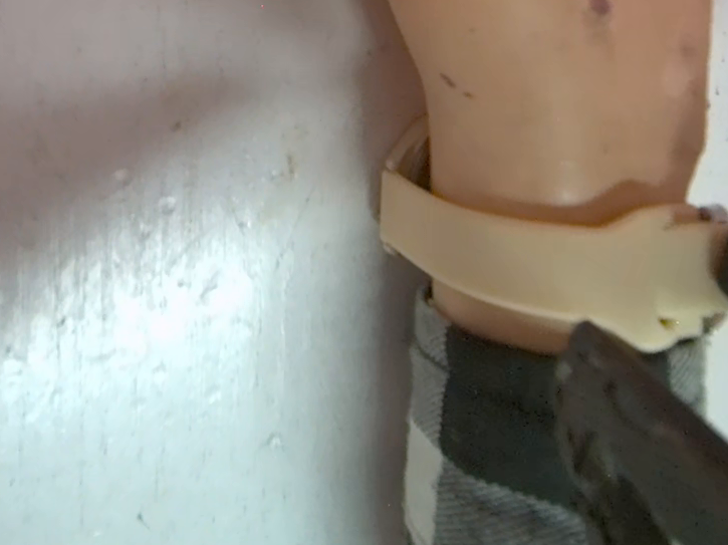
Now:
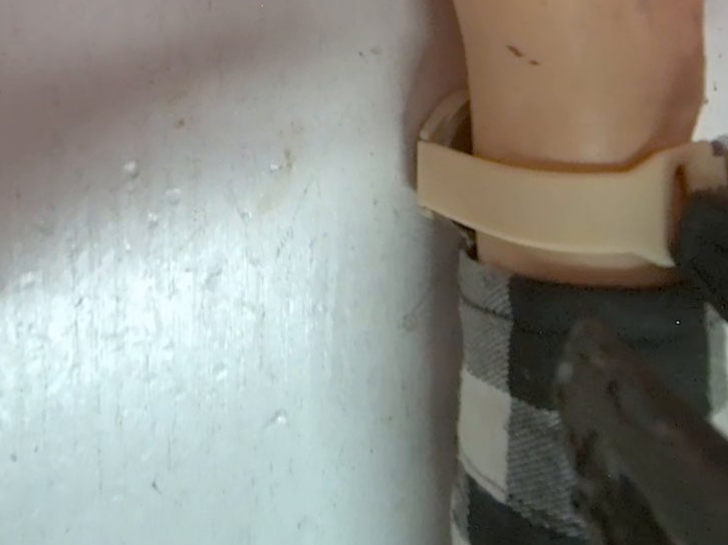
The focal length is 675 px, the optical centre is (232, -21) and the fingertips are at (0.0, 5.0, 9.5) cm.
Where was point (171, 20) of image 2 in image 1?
[168, 13]
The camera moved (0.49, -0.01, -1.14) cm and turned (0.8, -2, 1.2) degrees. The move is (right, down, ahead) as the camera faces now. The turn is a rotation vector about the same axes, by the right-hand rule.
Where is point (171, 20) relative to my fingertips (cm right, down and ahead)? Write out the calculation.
Same point in image 1: (168, 13)
Lens distortion: small
Without the rotation = (168, 13) rotated by (-0.8, 2, -1.2) degrees = (192, 23)
Shift in x = 192 - 171 = 21 px
Pixels from centre = 192 - 232 = -40 px
Depth = (focal length × move right - pixels from centre × move ahead) / shift = (675 × 0.49 - (-40) × (-1.14)) / 21 = (330.75 - 45.6) / 21 = 285.15 / 21 = 13.6 cm
Right of the camera = (x - centre x) × depth / focal length = (171 - 232) × 13.6 / 675 = -1.2 cm
Down from the camera = (y - centre y) × depth / focal length = (20 - (-21)) × 13.6 / 675 = 0.8 cm
From the fingertips = (right, down, depth) - fingertips = (-1.2, 0.8, 13.6) - (0.0, 5.0, 9.5) = (-1.2, -4.2, 4.1) cm
Would closing now pinch that exact spot? no
